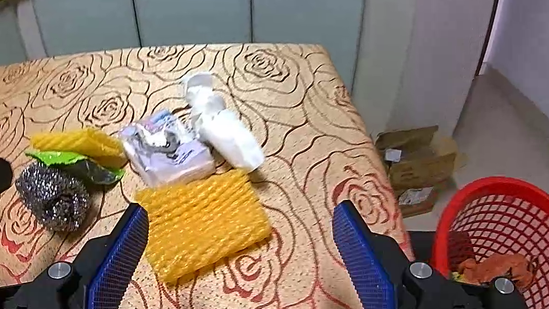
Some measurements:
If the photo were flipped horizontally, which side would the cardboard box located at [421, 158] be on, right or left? Left.
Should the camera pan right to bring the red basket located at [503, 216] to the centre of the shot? Yes.
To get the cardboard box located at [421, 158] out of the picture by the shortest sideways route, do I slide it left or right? Right.
